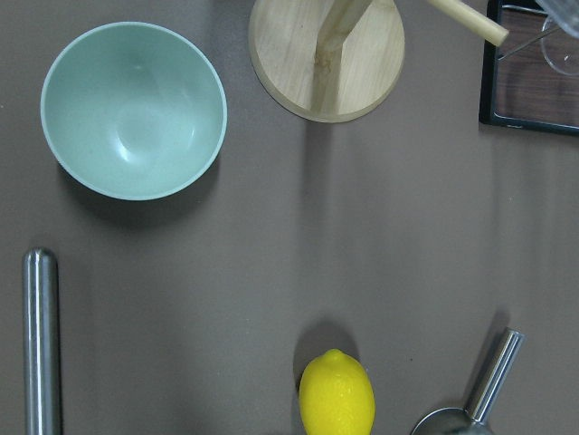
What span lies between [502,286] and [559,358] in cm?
10.2

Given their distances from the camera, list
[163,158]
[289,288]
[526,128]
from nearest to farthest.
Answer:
[163,158], [289,288], [526,128]

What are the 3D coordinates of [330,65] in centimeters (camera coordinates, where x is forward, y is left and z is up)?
(38.8, -3.7, 13.9)

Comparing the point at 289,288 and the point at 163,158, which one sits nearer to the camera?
the point at 163,158

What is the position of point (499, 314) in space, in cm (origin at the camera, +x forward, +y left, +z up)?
(42.5, -21.3, -10.0)

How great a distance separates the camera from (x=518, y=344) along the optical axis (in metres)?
0.400

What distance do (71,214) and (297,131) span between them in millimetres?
212

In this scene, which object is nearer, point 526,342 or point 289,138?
point 289,138

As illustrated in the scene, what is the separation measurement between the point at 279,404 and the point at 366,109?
0.288 metres

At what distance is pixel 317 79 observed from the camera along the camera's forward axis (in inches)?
15.20

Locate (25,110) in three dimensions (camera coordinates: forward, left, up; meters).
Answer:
(0.354, 0.225, 0.090)

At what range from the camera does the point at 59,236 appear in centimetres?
35.8

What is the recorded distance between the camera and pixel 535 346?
0.432 metres

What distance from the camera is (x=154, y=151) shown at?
0.367 meters

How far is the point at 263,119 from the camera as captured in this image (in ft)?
1.272

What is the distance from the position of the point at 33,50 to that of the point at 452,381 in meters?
0.492

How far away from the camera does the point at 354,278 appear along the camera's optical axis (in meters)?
0.400

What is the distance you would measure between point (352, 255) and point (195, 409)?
7.86 inches

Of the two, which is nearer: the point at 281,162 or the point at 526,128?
the point at 281,162

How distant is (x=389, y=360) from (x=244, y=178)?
22.3 centimetres

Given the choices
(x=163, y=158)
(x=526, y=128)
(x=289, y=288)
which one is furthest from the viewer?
(x=526, y=128)

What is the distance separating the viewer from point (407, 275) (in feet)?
1.343

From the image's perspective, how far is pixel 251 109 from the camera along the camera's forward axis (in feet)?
1.266
